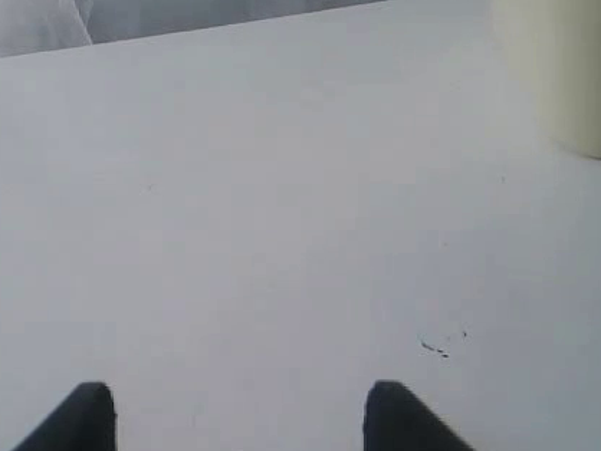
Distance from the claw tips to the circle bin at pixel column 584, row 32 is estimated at 12.6 inches.
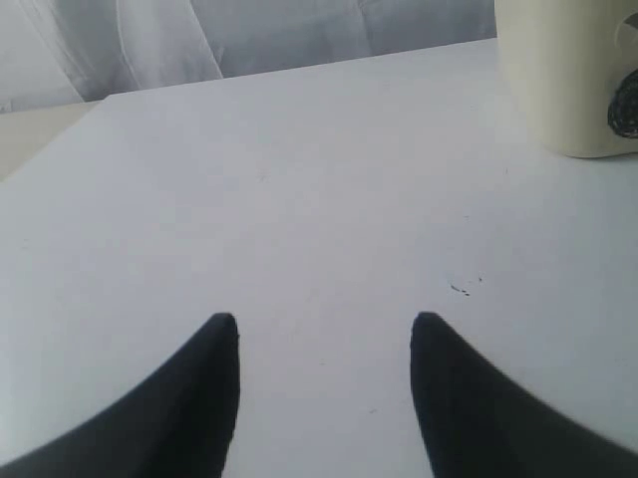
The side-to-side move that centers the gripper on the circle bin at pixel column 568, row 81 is 7.0 inches to the right.
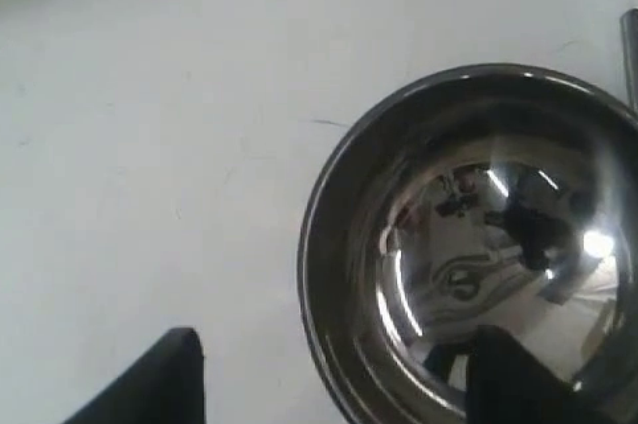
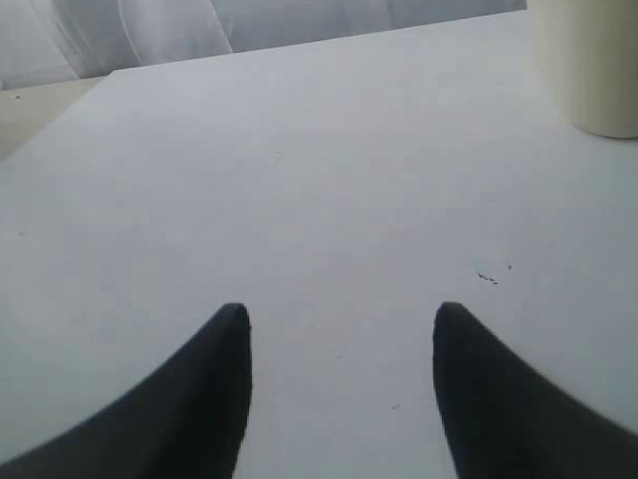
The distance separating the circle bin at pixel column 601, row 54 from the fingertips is 12.7 inches.
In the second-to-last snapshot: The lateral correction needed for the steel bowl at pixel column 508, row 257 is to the right.
